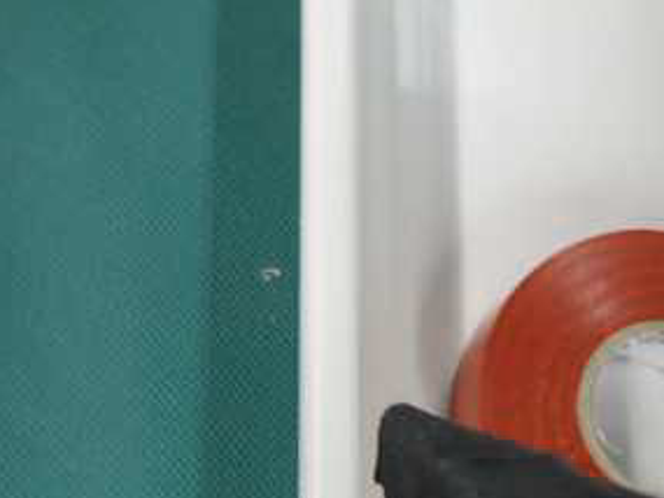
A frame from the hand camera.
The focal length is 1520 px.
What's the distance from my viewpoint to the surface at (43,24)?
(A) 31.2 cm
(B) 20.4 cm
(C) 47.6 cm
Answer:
A
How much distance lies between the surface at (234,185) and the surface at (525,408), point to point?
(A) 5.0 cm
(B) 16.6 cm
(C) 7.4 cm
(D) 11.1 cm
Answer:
C
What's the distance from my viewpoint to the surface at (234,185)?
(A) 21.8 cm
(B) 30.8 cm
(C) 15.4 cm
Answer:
B
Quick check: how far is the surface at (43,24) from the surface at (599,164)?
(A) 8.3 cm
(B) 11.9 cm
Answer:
B
